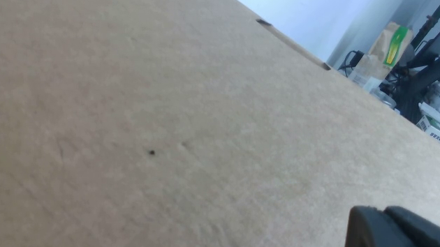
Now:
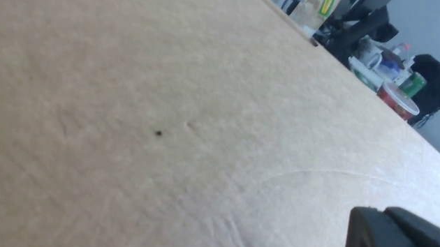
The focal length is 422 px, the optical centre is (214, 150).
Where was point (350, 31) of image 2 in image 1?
[417, 78]
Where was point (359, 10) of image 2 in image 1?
[425, 56]
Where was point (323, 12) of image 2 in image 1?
[388, 62]
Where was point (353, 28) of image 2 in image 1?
[420, 75]
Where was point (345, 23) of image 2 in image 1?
[411, 69]
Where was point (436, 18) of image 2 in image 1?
out of view
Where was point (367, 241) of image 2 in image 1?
on the gripper
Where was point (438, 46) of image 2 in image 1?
out of view
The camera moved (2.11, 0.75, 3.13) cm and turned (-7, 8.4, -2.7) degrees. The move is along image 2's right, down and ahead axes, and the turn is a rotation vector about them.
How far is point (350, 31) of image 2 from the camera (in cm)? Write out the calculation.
Match in image 1: (417, 78)
Lens distortion: small
Corrected for the turn = (417, 78) rotated by (7, -8.4, 2.7) degrees = (354, 37)
Disparity in y = 37 − 31 = 6 px, too small to triangulate
Depth by eye ≈ 124.7 cm
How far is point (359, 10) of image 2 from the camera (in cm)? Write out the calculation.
Match in image 1: (425, 56)
Lens distortion: small
Corrected for the turn = (425, 56) rotated by (7, -8.4, 2.7) degrees = (363, 16)
Disparity in y = 16 − 10 = 6 px, too small to triangulate
Depth by eye ≈ 141.1 cm
